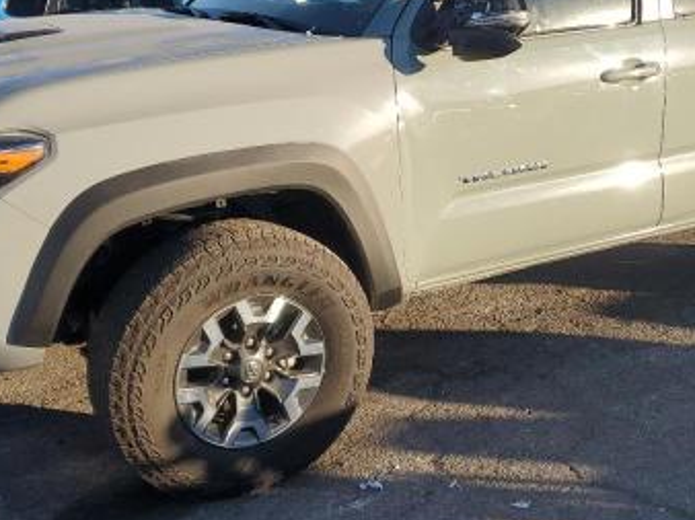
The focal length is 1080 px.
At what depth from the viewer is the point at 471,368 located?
4567mm

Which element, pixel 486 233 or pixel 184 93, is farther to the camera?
pixel 486 233

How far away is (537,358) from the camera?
4.63 metres

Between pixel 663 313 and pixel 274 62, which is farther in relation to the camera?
pixel 663 313

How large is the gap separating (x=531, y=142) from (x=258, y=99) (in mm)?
1088

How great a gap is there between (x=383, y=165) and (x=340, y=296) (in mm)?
465

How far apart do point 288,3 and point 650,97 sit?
1465mm

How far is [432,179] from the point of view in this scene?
12.3ft

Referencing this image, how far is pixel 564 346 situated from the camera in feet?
15.6

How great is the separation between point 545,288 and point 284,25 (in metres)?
2.18

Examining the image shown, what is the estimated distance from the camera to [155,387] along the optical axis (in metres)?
3.37

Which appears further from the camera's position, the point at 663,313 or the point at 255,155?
the point at 663,313

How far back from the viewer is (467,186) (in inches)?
152

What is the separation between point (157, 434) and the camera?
340 cm

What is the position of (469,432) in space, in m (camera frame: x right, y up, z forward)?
(0.45, -0.64, 3.98)

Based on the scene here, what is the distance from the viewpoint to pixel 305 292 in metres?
3.53

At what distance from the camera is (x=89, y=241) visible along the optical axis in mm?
3186

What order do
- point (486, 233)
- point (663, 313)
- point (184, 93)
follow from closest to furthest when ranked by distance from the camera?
point (184, 93) < point (486, 233) < point (663, 313)

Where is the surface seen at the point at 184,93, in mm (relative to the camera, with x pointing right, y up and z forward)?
(-494, 507, 3337)

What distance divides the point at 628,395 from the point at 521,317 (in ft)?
3.22

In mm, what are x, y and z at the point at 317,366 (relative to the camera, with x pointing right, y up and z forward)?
(-98, -358, 3653)

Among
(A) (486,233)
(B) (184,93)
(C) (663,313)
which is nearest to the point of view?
(B) (184,93)

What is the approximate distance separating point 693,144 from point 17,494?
2903 mm
